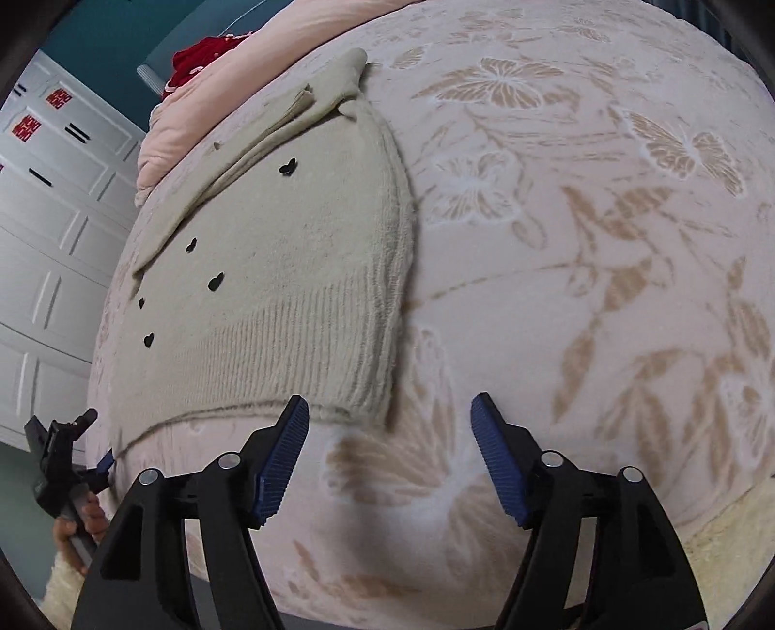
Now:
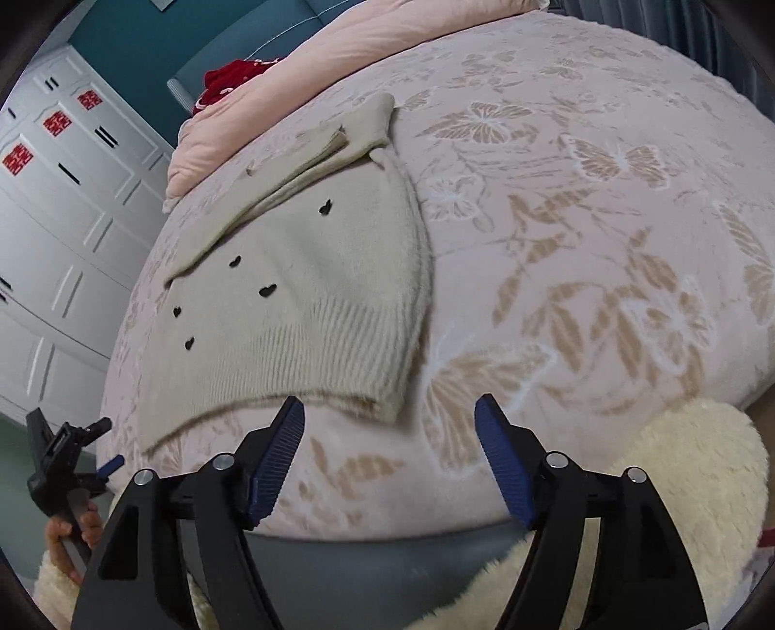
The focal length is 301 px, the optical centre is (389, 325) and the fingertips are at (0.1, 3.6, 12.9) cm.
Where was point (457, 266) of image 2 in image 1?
[492, 307]
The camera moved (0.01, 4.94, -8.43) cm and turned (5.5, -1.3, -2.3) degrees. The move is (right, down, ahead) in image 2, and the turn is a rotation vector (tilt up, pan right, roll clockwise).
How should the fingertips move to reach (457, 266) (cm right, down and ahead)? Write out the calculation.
Same point in image 1: (492, 307)
Lens distortion: small
With the camera's turn undone = (492, 307) rotated by (-5.5, 1.3, 2.3) degrees = (500, 340)
Disparity in y = 340 - 266 = 74 px
Pixels from centre = 340 - 325 = 15 px
Depth = (focal length * move down - pixels from centre * move ahead) / disparity = (301 * 4.94 - 15 * (-8.43)) / 74 = (1486.94 - (-126.45)) / 74 = 1613.39 / 74 = 21.8 cm
Right of the camera ≈ 5.1 cm
Down from the camera ≈ -4.5 cm
From the fingertips = (right, down, depth) - fingertips = (5.1, -4.5, 21.8) - (0.1, 3.6, 12.9) = (5.0, -8.1, 8.9) cm
Between the fingers? no
